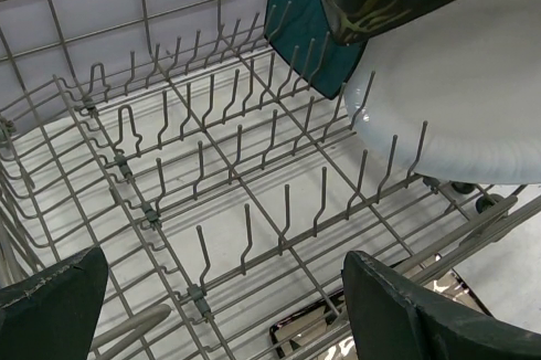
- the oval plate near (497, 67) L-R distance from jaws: 24.4 cm to the right.
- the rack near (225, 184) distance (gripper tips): 37.2 cm.
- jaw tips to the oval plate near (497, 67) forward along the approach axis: 27.5 cm.
